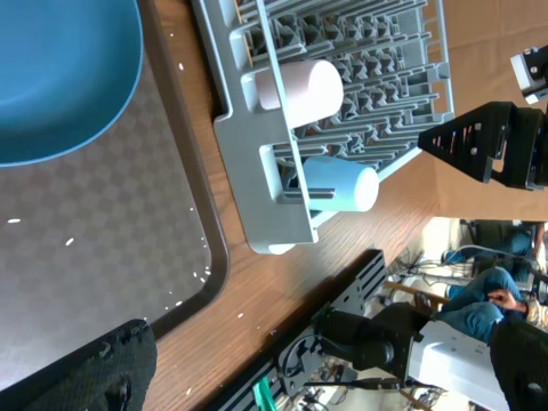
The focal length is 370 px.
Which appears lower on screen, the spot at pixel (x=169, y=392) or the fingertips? the spot at pixel (x=169, y=392)
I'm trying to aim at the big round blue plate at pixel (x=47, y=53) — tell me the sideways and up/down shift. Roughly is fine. left 205 mm, up 54 mm
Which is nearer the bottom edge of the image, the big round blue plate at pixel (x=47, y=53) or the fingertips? the fingertips
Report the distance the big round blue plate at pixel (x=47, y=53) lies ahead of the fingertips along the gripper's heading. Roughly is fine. 228 mm
